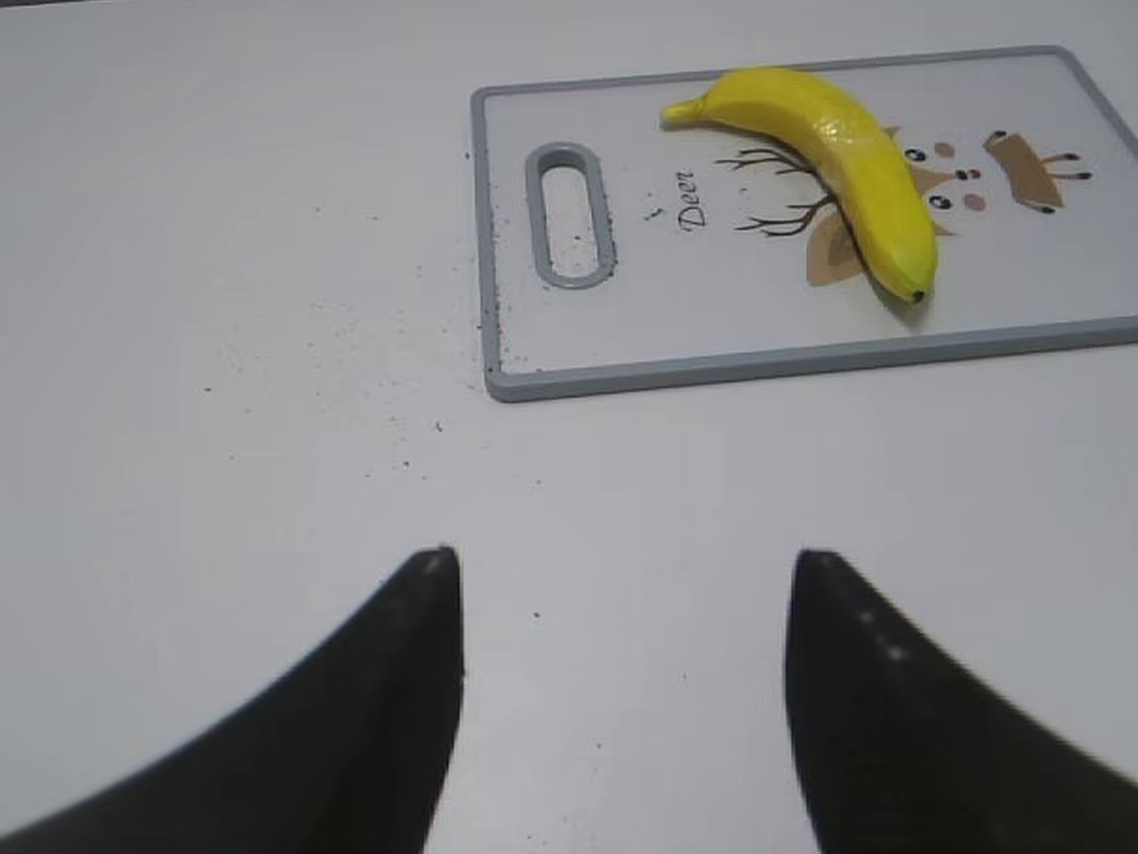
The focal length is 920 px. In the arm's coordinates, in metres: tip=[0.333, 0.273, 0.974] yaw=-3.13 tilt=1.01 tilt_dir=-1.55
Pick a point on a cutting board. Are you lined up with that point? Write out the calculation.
Cutting board: at (1131, 279)
Where the gripper would land if lowered vertically: below the picture
Gap right in the picture ≈ 0.239 m
Gap up in the picture ≈ 0.255 m
Picture right, in the arm's axes = (cos(yaw), sin(yaw)) = (cos(-3.13), sin(-3.13)) = (-1.000, -0.012)
Picture up, in the arm's axes = (-sin(yaw), cos(yaw)) = (0.012, -1.000)
Move = gap right · picture right + gap up · picture up = 0.239 · (-1.000, -0.012) + 0.255 · (0.012, -1.000) = (-0.236, -0.258) m
New position = tip + move = (0.333, 0.273) + (-0.236, -0.258) = (0.097, 0.015) m
Distance to move = √((-0.236)² + (-0.258)²) = 0.350 m
Lined up (within 0.02 m)? 0.350 ≥ 0.02, so no
